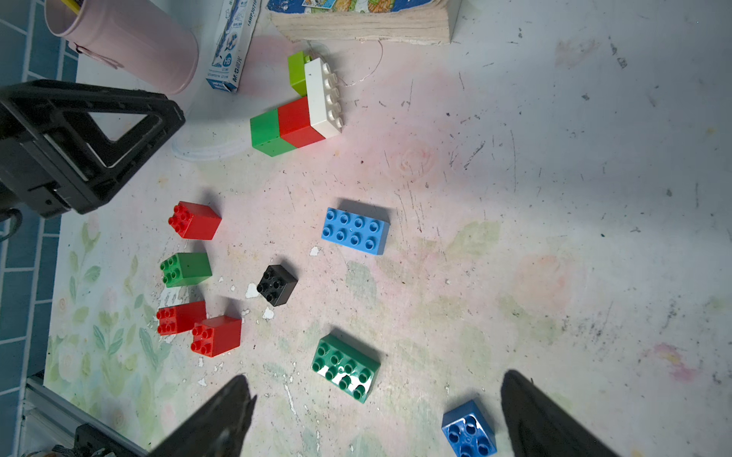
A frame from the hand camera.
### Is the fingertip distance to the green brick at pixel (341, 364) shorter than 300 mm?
yes

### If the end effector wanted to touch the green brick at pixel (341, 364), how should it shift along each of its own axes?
left: 29 mm, down: 132 mm, forward: 113 mm

